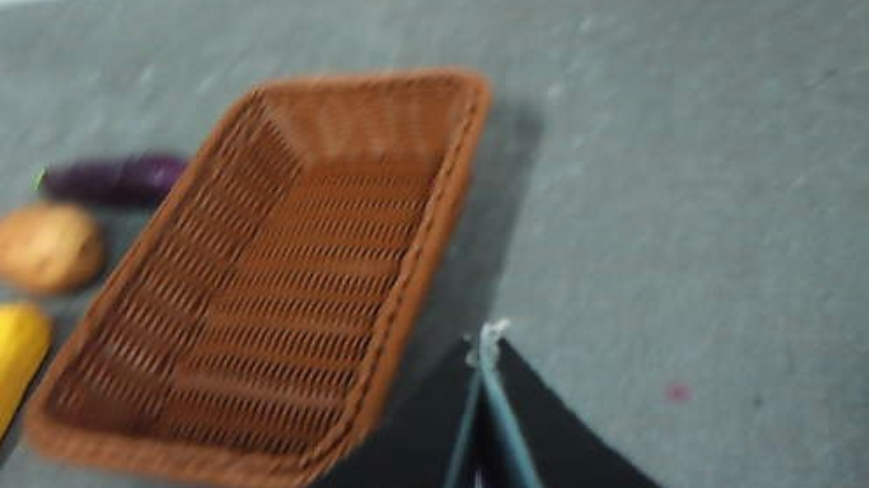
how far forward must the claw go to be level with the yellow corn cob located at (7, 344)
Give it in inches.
11.5 in

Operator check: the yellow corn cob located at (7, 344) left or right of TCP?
Left

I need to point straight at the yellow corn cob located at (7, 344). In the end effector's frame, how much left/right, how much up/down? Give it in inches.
11.2 in to the left, then 7.0 in down

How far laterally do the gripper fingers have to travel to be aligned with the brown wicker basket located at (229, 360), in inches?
5.9 in to the left

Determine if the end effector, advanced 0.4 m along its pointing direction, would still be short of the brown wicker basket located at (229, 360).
No

